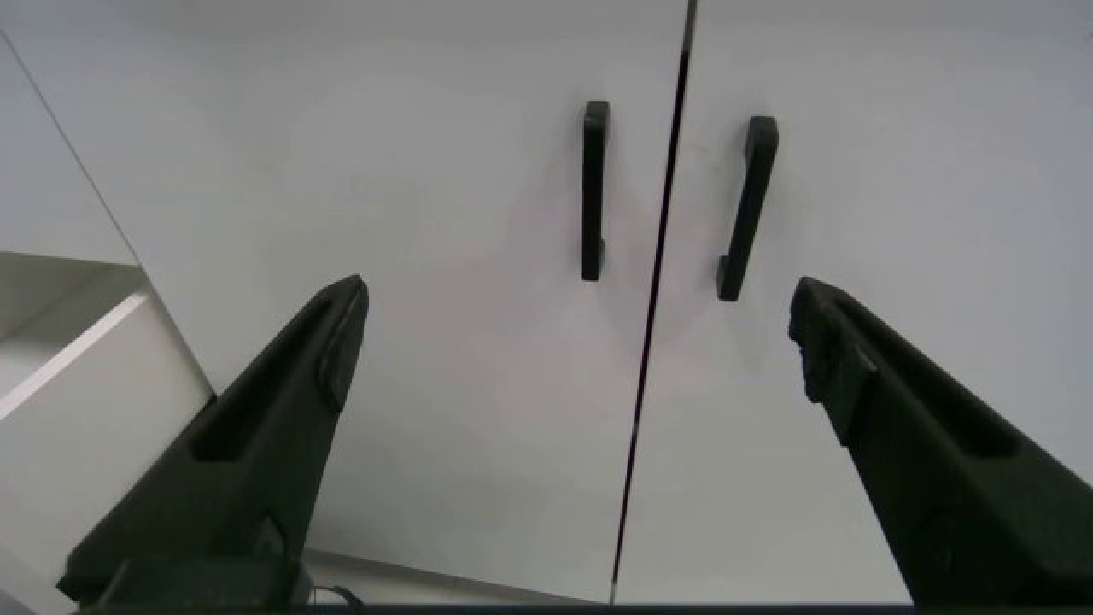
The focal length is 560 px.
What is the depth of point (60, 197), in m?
0.406
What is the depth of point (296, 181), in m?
0.361
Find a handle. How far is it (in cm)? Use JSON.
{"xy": [760, 146], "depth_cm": 27.5}
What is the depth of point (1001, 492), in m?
0.071
